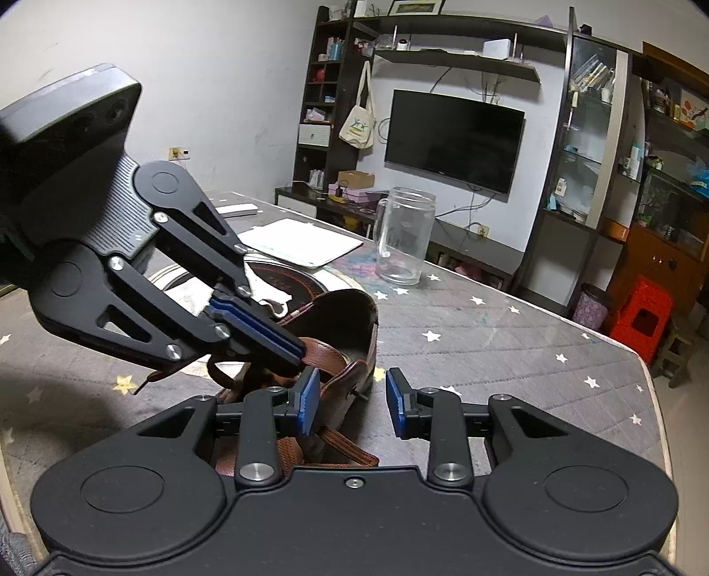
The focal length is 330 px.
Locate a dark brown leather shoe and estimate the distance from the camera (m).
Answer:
(350, 319), 0.291 m

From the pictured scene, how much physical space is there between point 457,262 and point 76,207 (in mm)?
2003

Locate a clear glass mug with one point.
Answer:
(403, 235)

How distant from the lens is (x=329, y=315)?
0.969 feet

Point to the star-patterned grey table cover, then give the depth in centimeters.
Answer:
[487,337], 41.0 centimeters

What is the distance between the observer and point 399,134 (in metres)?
2.39

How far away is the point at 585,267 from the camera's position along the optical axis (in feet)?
5.62

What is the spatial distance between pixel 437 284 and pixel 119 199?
0.47m

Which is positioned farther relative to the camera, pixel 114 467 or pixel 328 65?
pixel 328 65

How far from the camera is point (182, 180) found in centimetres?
17.8

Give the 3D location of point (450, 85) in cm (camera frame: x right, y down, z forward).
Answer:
(71.0, -156.0, 204.0)

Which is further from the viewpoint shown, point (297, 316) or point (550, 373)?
point (550, 373)

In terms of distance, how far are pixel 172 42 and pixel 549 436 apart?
7.969 ft

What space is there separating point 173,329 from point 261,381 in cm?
6.8

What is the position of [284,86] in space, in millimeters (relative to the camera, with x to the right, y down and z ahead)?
(-572, -1675, 2241)

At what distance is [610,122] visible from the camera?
47.87 inches

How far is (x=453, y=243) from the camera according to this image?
203.6 centimetres

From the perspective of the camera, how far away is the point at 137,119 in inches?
59.38

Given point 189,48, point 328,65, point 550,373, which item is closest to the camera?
point 550,373

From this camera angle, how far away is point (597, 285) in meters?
1.79

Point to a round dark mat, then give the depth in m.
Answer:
[282,276], 0.491 m
